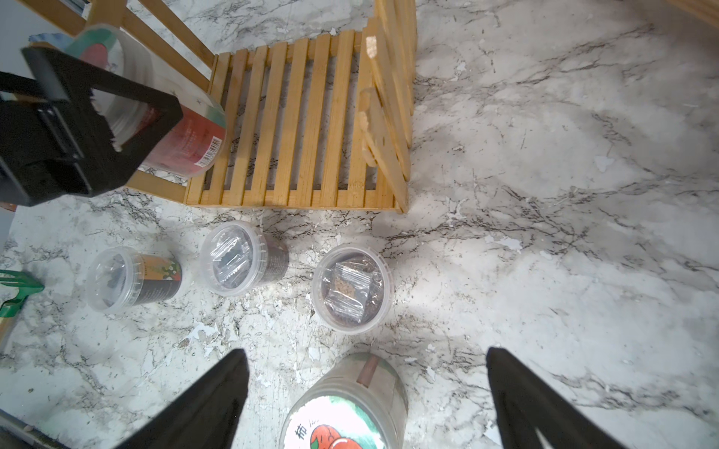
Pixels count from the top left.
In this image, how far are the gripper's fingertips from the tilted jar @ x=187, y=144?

Roughly 229mm.

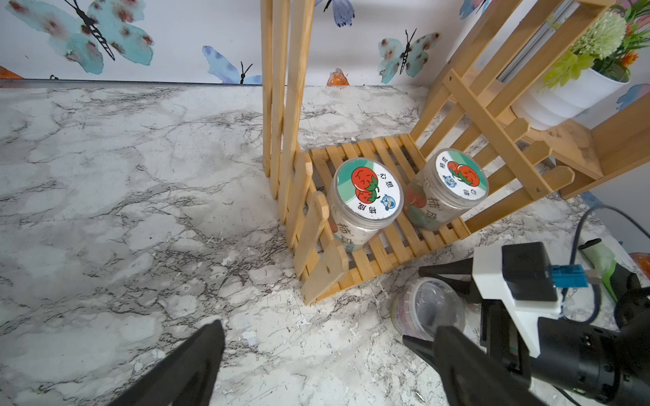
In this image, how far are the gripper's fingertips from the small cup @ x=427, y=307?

Roughly 205mm.

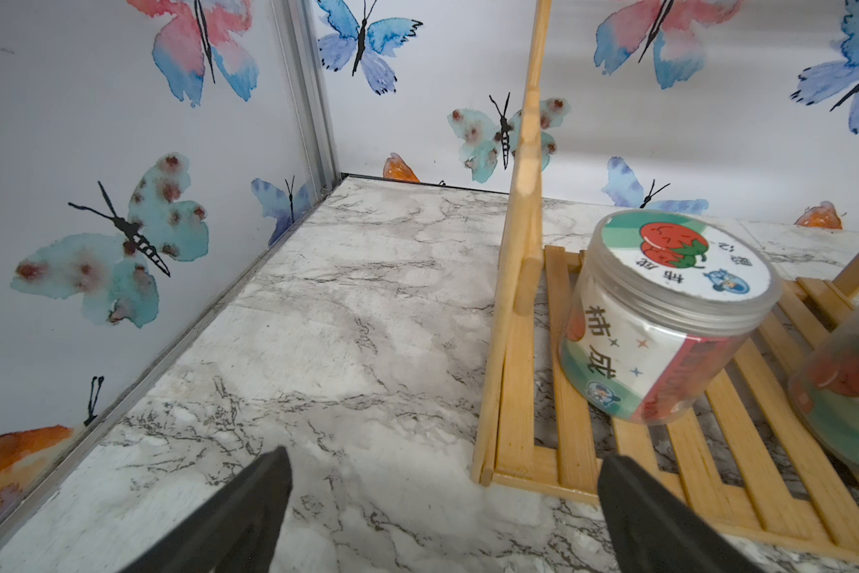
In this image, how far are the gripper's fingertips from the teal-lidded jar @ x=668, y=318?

Roughly 117mm.

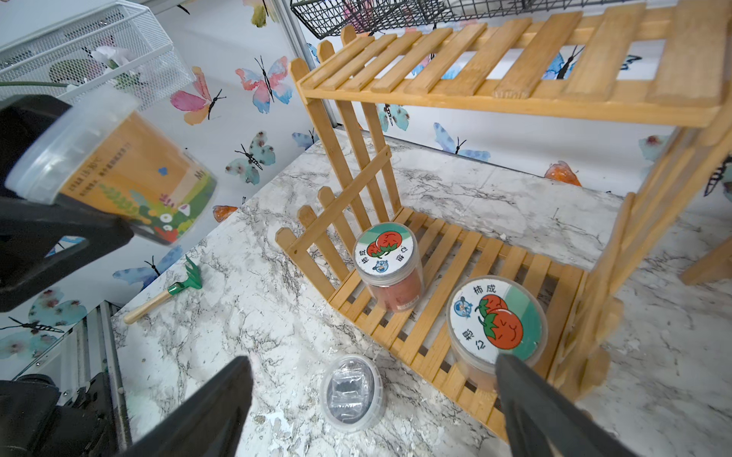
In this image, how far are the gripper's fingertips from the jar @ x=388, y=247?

Roughly 228mm.

